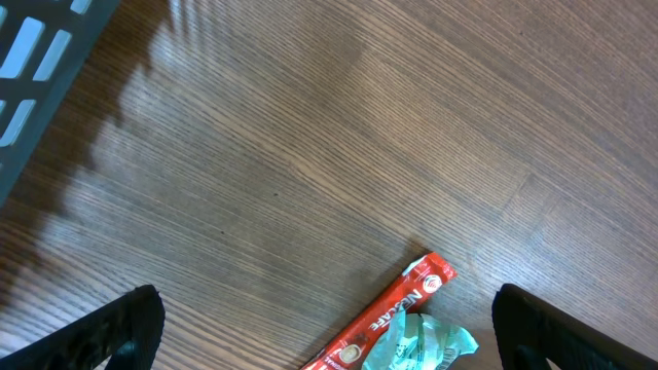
- Which edge of the image, right or left, is the gripper closer to than the pale green packet at (422, 343) is?
- left
- If I slice the image with a vertical cut through the gripper, which piece, right or left, would contain the pale green packet at (422, 343)?
- right
